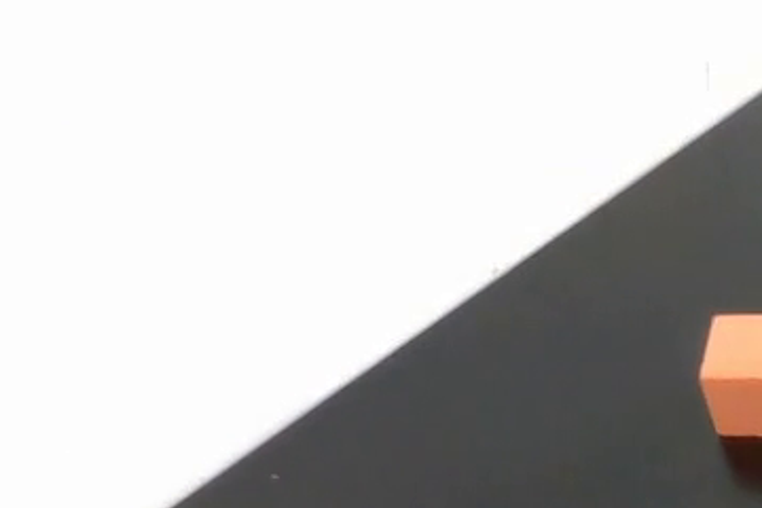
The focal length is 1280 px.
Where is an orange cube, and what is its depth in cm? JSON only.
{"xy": [758, 373], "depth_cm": 51.0}
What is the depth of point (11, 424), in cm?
56.2
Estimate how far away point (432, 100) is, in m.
0.62
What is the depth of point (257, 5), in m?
0.56
